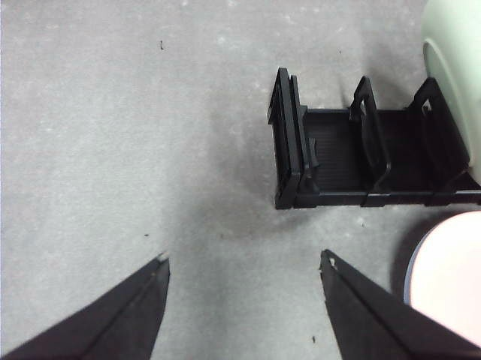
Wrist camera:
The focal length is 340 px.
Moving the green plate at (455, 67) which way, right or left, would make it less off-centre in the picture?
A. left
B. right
A.
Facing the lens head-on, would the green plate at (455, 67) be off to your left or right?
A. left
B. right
A.
